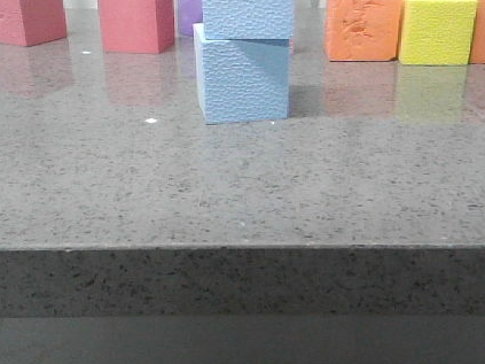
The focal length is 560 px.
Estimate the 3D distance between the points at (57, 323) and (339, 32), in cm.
36.8
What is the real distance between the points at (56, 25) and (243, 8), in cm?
35.3
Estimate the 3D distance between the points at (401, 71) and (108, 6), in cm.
29.8
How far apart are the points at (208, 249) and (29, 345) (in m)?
0.121
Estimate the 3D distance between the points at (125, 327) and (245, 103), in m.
0.172
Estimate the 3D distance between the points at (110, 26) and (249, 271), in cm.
39.4
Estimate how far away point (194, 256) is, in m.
0.257
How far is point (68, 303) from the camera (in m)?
0.267
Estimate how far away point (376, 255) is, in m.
0.256
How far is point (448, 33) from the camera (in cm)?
52.0
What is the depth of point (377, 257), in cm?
25.7
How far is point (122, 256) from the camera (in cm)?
25.7
